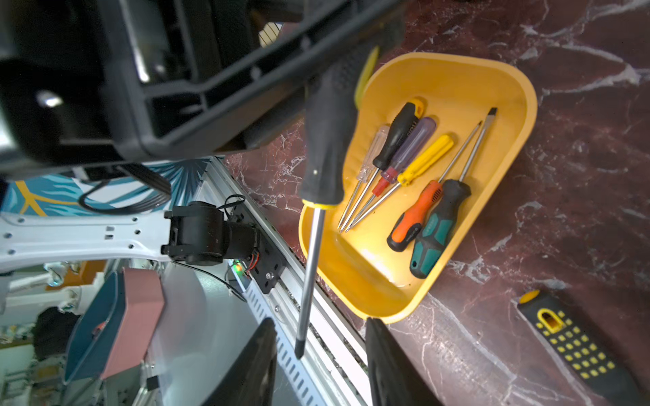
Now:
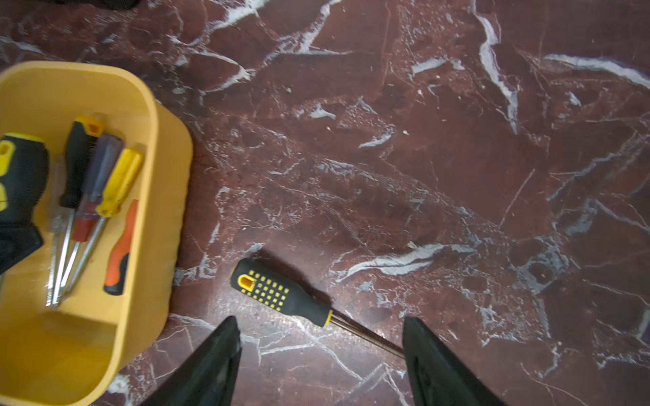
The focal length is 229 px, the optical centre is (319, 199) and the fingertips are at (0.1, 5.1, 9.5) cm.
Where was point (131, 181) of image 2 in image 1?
[433, 163]
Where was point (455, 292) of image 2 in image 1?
out of view
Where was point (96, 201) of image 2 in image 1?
[398, 169]
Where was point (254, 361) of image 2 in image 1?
[500, 394]
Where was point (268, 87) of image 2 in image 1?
out of view
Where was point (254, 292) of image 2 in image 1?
[556, 336]
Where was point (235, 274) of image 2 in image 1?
[535, 303]
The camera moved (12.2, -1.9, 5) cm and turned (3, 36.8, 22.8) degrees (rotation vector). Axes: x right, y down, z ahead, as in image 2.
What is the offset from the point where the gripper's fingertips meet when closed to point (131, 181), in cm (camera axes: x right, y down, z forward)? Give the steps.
Match in image 1: (433, 163)
Lens distortion: small
Without the rotation = (433, 163) rotated by (-3, -36.8, -22.8) degrees = (262, 168)
Parallax in x = 262 − 131 = 131 px
Pixels from centre = 262 − 319 = -57 px
Depth = (focal length × move right − pixels from centre × move ahead) ÷ parallax = (229 × 12.2 − (-57) × 5) ÷ 131 = (2793.8 − (-285)) ÷ 131 = 3078.8 ÷ 131 = 23.5 cm
Right of the camera = (x − centre x) × depth ÷ focal length = (131 − 319) × 23.5 ÷ 229 = -19.3 cm
Down from the camera = (y − centre y) × depth ÷ focal length = (181 − 199) × 23.5 ÷ 229 = -1.8 cm
Offset = (right, down, depth) − fingertips = (-19.3, -1.8, 23.5) − (0.1, 5.1, 9.5) = (-19.4, -6.9, 14.0) cm
Between the fingers? no
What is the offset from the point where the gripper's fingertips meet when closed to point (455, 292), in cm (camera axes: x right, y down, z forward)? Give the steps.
Match in image 1: out of view, so can't triangulate
Estimated depth ≈ 20.7 cm
Right of the camera ≈ 12.4 cm
Down from the camera ≈ 7.9 cm
Offset = (right, down, depth) − fingertips = (12.4, 7.9, 20.7) − (0.1, 5.1, 9.5) = (12.3, 2.8, 11.2) cm
Between the fingers? no
